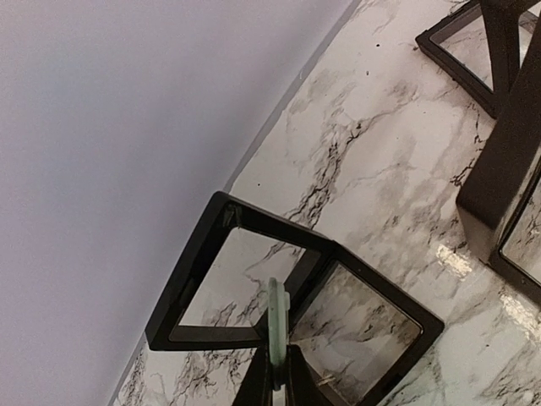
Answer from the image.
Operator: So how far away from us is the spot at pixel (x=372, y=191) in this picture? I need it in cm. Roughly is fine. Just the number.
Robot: 14
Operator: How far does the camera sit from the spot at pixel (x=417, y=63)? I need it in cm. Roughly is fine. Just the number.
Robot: 14
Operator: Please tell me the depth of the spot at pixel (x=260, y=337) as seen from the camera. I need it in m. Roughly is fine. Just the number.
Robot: 0.14
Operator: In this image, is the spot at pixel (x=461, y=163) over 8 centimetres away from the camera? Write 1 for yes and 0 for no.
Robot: 1
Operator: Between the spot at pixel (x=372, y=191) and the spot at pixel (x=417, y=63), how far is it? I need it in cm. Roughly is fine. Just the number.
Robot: 9
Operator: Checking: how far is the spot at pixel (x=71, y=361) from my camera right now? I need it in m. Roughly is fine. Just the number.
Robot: 0.24
